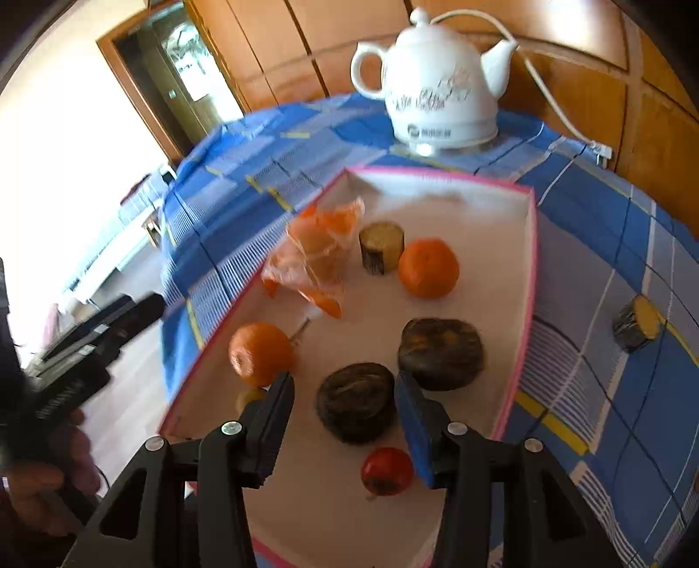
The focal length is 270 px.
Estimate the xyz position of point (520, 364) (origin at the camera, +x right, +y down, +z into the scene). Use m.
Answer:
(0.085, 0.028, 0.108)

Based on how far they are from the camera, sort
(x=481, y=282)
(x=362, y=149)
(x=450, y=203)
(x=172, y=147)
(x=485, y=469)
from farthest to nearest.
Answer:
(x=172, y=147)
(x=362, y=149)
(x=450, y=203)
(x=481, y=282)
(x=485, y=469)

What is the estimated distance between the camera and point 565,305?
0.138 meters

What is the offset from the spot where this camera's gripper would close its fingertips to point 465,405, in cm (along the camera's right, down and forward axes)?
(6.6, 1.9, 0.1)

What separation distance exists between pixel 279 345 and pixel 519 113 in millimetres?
482

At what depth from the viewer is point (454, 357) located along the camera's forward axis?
4.71 inches

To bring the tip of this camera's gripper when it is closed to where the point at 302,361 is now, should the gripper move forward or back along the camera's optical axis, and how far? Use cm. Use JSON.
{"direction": "forward", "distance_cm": 4.8}

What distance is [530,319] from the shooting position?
0.385 feet

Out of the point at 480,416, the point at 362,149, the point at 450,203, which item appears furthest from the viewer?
the point at 362,149

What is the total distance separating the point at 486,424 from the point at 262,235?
0.275 meters

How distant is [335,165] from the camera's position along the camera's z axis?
0.326 m

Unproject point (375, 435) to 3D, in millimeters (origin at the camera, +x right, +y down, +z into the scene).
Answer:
(16, 66, 124)

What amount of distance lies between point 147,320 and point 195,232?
9.75 inches

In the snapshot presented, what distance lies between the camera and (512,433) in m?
0.113

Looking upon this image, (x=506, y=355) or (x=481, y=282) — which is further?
(x=481, y=282)

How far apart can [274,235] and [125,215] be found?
6.851 ft

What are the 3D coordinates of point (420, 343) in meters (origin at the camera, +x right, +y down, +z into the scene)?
(0.039, 0.019, 0.130)

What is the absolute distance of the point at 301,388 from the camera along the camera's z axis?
0.167 meters

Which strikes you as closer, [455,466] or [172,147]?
[455,466]

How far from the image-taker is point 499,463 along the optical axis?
0.203 ft

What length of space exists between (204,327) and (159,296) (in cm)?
9.8

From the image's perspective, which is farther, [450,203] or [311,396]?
[450,203]

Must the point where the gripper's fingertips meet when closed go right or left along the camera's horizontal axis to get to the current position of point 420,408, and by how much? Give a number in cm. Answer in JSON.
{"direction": "right", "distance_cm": 2.6}

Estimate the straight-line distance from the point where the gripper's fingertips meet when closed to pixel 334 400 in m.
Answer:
0.013

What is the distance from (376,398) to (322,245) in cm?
10.1

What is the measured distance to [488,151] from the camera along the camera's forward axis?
10.13 inches

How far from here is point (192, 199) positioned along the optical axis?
0.460 m
